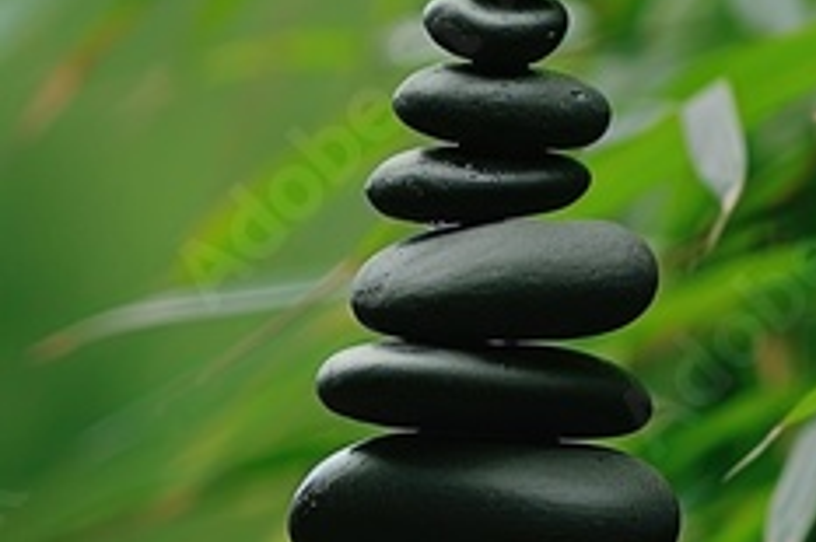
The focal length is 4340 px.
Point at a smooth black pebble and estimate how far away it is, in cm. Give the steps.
Location: (481, 519)
Opposite edges: (292, 515), (677, 522)
Span in pixels = sqrt((677 - 292)^2 + (522 - 515)^2) = 385 px
True span ≈ 9.9 cm
Depth = focal length * true span / span in pixels = 4340 * 9.9 / 385 = 111.6 cm
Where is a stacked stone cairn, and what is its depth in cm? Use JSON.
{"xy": [478, 435], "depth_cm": 114.1}
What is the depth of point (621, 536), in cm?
111.6
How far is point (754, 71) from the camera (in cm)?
106.8
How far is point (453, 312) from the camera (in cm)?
112.4
